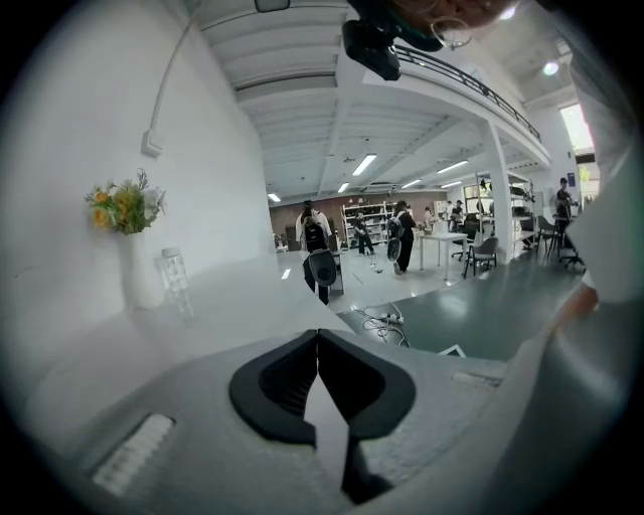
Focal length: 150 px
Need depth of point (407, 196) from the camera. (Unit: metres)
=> 4.42
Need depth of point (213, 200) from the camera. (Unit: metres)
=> 0.86
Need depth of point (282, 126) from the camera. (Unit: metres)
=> 2.00
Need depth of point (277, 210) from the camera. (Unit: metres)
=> 4.58
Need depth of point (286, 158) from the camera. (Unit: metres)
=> 3.15
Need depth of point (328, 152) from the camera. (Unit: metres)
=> 2.95
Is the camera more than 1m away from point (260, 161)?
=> yes
